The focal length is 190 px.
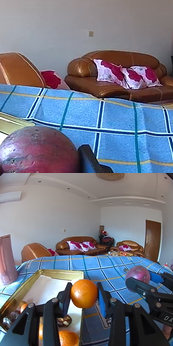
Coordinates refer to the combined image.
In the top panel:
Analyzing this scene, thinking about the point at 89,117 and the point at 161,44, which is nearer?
the point at 89,117

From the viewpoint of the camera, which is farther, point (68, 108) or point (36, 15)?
point (36, 15)

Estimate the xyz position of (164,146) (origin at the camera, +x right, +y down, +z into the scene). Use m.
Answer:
(0.158, 0.110, 0.333)

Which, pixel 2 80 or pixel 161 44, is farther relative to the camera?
pixel 161 44

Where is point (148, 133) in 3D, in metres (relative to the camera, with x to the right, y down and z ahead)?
(0.129, 0.090, 0.360)

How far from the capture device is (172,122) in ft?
1.258

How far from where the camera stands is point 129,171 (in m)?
0.277

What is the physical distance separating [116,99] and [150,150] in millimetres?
151

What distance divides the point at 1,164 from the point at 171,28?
4670mm

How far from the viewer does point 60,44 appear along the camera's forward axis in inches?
107.12

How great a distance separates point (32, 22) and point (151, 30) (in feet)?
8.039

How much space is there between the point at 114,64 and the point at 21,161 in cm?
264.4

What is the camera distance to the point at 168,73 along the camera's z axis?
402.8 cm

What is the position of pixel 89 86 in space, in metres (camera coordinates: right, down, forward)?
(0.036, -0.002, 2.307)

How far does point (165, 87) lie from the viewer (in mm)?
2894

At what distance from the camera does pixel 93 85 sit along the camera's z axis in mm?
2295

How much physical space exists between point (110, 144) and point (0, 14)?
2.420 m

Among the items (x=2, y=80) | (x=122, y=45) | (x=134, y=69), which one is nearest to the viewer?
(x=2, y=80)

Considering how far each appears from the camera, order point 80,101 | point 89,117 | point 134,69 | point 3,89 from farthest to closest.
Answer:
point 134,69 > point 3,89 > point 80,101 > point 89,117

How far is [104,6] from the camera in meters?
2.987

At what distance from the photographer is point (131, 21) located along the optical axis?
10.921 ft

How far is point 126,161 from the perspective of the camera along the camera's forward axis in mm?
302

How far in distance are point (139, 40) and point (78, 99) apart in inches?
132.57
